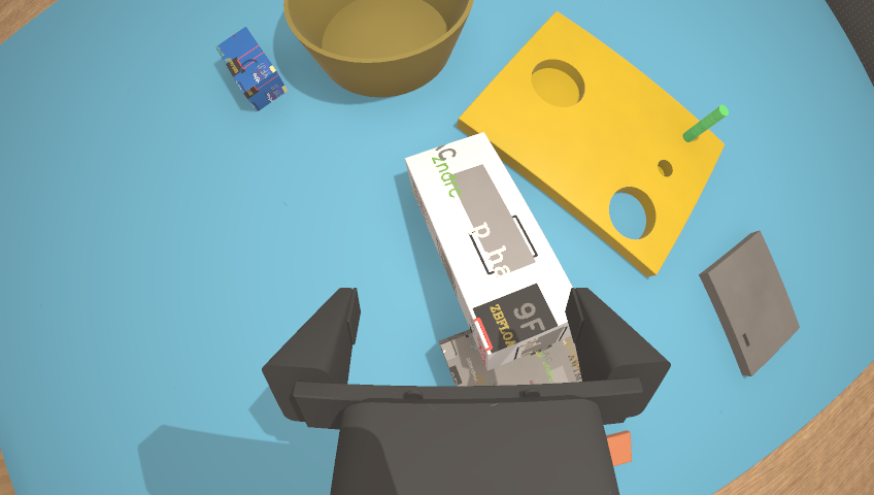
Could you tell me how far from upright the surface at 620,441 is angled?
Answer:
89°.
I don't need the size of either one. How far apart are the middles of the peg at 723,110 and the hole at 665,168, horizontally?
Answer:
0.04 m.
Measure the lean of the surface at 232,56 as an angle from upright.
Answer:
90°.
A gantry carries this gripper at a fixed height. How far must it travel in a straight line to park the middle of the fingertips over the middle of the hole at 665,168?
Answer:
0.22 m.
